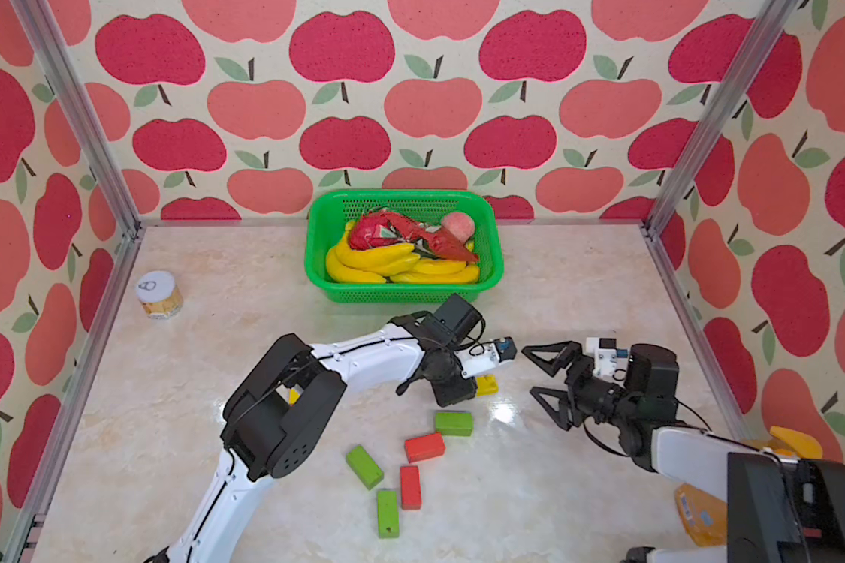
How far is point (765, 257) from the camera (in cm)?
92.7
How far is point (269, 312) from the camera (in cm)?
108.6
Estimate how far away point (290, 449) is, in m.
0.554
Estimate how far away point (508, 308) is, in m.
1.095
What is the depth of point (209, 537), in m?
0.616
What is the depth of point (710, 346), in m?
1.085
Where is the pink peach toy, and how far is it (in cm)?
(461, 224), 113.4 cm
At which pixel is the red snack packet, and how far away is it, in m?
(372, 229), 1.106 m
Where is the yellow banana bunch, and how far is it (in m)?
(402, 263), 1.047 m
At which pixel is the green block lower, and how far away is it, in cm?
(387, 514), 82.5 cm
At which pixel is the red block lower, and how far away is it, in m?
(410, 476), 0.863 m
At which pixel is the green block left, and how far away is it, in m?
(360, 461), 0.878 m
